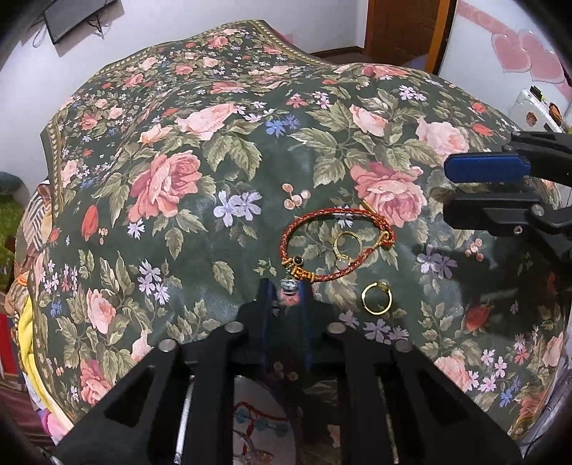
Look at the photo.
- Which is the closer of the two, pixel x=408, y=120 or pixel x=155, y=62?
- Pixel x=408, y=120
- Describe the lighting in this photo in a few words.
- Soft, fairly even indoor light
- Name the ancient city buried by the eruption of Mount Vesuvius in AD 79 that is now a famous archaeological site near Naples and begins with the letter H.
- Herculaneum
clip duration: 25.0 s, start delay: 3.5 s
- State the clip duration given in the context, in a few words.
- 25.0 s
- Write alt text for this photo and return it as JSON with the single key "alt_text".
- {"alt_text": "A red braided bracelet and small gold-coloured rings on a dark floral fabric, with black gripper parts at the edges of the view."}
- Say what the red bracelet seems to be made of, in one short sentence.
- It seems to be made of braided red cord with gold-coloured thread or fittings.
